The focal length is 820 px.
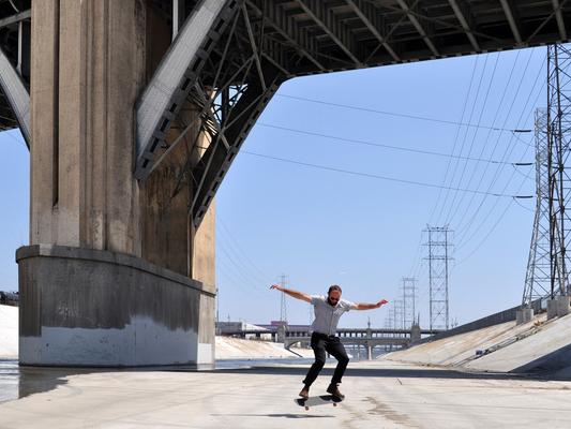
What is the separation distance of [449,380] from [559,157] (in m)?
40.1

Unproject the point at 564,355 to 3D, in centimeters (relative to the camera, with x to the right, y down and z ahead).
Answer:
(1050, 531, 3076)

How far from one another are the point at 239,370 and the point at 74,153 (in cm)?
982

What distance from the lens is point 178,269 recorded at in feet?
121

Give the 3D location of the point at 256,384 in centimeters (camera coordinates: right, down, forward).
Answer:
(-67, 393, 1891)

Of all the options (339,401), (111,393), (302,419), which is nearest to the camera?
(302,419)

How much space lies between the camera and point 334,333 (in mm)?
12695

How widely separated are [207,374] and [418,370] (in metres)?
12.9

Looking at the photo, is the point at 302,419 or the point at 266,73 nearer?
the point at 302,419

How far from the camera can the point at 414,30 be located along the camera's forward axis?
128 feet

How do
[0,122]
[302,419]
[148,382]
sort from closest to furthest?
[302,419] → [148,382] → [0,122]

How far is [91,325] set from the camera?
27317mm

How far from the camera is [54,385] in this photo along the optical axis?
17.3 m

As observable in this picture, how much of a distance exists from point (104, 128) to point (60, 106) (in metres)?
1.82

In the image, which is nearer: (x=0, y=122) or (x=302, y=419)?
(x=302, y=419)

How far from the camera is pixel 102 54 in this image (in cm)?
2889

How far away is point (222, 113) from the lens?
129 ft

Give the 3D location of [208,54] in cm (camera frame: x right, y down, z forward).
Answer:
(-284, -590, 3008)

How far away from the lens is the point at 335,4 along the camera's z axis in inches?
1425

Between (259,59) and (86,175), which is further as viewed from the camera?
(259,59)

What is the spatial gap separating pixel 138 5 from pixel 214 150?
8.48 meters

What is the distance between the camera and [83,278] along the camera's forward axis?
27.3 metres

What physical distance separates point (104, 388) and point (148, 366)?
1332 centimetres
